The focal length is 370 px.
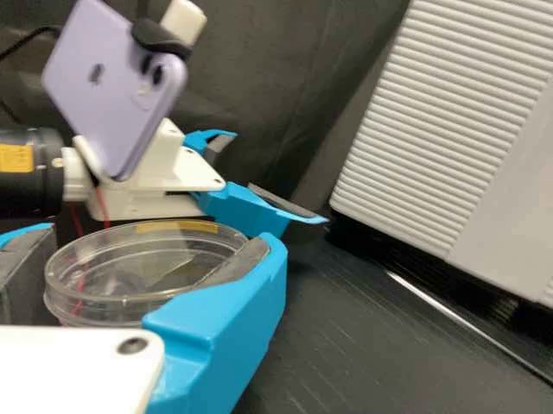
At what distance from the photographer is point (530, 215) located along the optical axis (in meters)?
0.340

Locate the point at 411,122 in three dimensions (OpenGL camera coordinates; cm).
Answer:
(12.7, 7.9, -35.8)

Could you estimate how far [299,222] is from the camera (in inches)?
12.74

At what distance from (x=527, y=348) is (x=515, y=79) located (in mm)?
244

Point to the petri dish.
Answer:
[130,272]

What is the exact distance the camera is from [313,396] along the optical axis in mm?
226

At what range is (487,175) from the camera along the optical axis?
13.57 inches

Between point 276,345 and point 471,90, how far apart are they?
27.1 cm

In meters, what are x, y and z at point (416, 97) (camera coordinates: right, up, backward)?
(0.129, 0.101, -0.351)

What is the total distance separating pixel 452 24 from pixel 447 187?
14.3cm

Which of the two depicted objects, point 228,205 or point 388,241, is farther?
point 388,241

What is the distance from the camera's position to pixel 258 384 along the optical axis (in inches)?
8.75

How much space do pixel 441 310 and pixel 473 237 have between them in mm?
77

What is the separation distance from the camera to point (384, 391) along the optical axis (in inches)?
9.77

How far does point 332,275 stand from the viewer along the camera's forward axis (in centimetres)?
36.1

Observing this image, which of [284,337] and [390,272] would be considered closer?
[284,337]

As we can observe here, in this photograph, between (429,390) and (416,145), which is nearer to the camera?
(429,390)

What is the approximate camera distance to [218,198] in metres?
0.285
